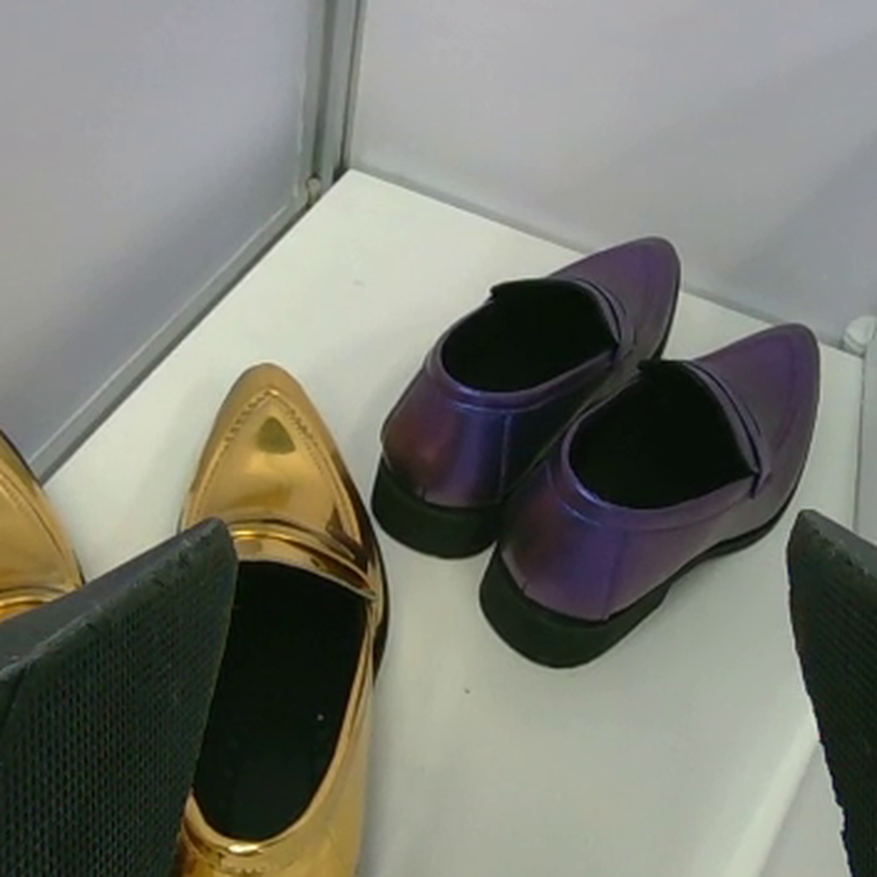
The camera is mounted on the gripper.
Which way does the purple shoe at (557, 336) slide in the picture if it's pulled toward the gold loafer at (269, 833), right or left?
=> Left.
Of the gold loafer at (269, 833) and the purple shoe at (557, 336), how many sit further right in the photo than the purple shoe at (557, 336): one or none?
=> None.
